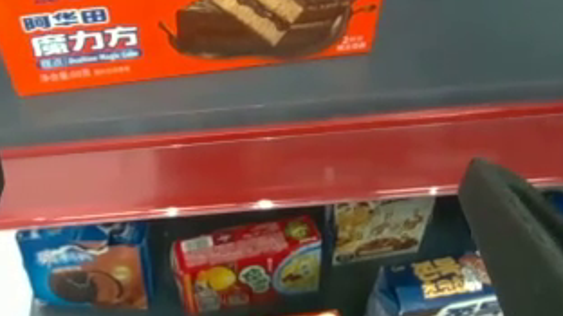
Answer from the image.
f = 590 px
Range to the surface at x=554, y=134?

Around 9.5 inches.

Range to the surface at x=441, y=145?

Around 9.3 inches.

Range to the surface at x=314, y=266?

Around 20.8 inches.

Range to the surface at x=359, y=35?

Around 9.5 inches.

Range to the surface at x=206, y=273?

Around 19.7 inches.

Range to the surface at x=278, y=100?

Around 9.0 inches.

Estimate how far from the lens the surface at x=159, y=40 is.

Around 8.9 inches.

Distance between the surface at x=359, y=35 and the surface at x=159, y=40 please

Around 3.1 inches.

